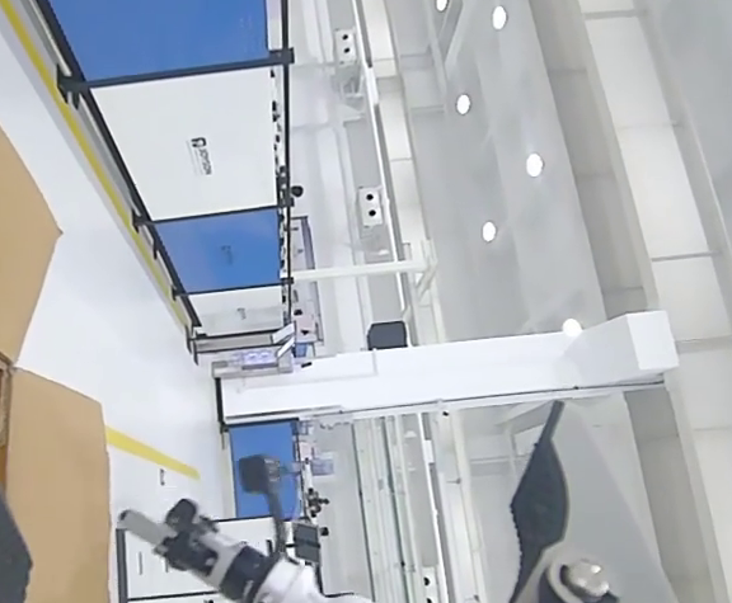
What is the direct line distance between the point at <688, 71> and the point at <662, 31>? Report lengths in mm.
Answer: 519 mm
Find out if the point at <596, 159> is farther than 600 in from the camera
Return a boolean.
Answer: false
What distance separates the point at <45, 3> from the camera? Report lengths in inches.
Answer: 99.2 in
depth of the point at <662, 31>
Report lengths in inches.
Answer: 265.7 in
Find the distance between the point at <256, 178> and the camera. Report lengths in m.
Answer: 4.017 m
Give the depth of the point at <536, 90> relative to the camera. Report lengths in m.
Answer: 7.699 m
